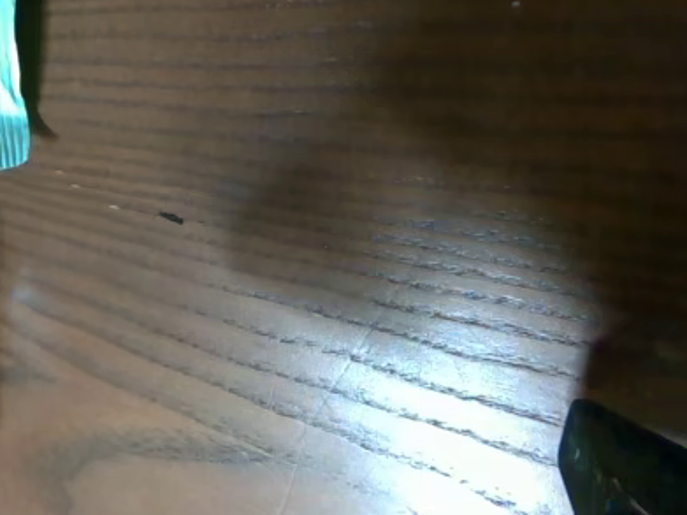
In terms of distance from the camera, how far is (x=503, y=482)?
0.389 ft

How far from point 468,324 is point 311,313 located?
0.107 feet

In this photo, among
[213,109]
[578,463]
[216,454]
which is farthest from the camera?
[216,454]

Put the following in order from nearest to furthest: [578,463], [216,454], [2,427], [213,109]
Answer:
[578,463]
[213,109]
[216,454]
[2,427]

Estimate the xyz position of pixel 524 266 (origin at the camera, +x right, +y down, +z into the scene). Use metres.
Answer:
(0.032, 0.002, 0.107)

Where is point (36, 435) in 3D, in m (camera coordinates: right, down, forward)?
(-0.099, 0.057, 0.171)

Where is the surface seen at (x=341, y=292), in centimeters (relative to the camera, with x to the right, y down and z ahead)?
(-0.1, 0.7, 12.1)

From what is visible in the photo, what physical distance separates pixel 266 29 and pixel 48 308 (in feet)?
0.334

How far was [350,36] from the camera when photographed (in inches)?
4.25

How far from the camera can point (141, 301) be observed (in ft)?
0.466

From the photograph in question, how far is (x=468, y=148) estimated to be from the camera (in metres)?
0.106

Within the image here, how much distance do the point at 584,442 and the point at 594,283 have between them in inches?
1.06

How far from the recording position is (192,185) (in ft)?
0.420

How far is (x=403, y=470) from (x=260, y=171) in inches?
2.81

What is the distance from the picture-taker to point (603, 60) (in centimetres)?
9.6

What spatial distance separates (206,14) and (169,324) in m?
0.074

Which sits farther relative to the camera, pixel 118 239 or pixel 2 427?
pixel 2 427

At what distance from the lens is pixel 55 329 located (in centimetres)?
15.6

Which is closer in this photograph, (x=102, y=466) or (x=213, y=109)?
(x=213, y=109)

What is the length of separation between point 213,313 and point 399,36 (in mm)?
74

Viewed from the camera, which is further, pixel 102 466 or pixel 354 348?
pixel 102 466

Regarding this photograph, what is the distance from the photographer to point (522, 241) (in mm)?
107

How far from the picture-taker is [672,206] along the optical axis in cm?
9.8
